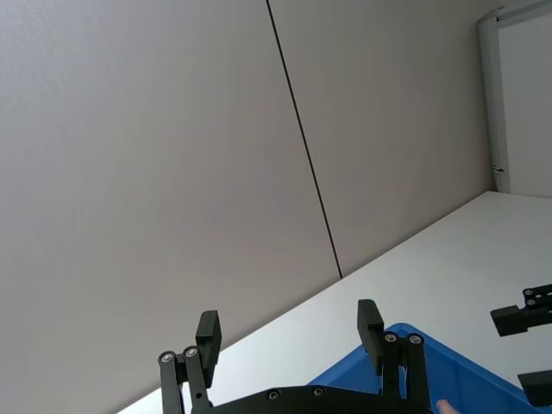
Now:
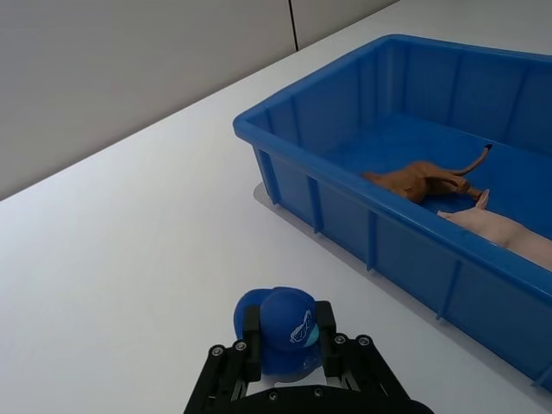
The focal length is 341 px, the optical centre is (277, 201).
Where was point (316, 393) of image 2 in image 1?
on the gripper
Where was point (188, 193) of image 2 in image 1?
out of view
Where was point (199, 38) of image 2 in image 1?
[258, 284]
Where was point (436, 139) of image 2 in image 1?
out of view
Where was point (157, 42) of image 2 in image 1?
[226, 293]
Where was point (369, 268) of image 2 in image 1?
out of view
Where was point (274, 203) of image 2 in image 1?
out of view
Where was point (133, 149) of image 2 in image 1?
hidden
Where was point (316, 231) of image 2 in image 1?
out of view
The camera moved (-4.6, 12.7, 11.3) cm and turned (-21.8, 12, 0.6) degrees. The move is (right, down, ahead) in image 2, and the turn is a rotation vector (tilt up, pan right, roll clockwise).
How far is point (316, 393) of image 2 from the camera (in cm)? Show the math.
In image 1: it moves with the camera, so can't triangulate
Depth by eye ≈ 12.2 cm
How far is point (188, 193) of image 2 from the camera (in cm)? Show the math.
In image 1: out of view, so can't triangulate
Depth by eye ≈ 29.9 cm
